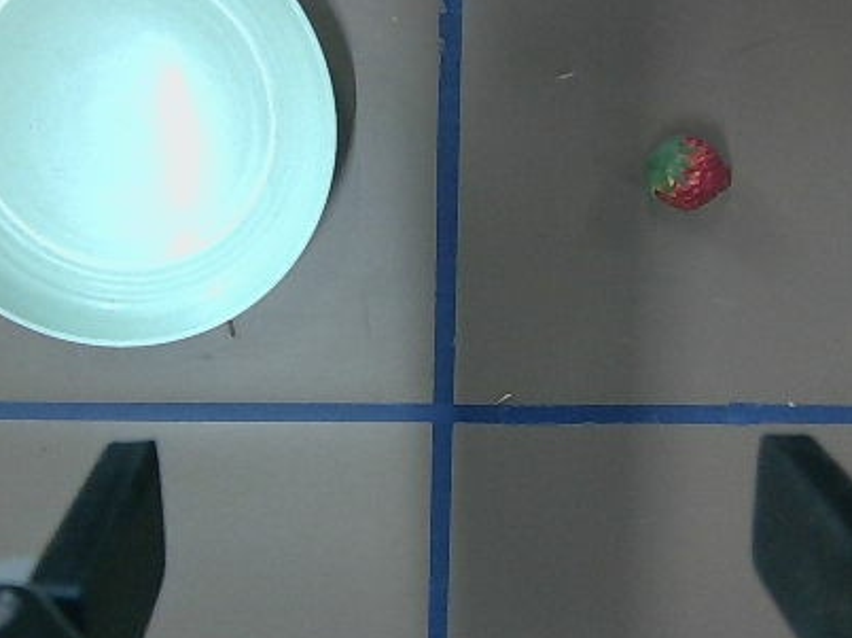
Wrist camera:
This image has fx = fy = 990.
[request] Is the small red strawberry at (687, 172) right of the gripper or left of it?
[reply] That's right.
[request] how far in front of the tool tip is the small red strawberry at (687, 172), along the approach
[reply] 26.7 centimeters.
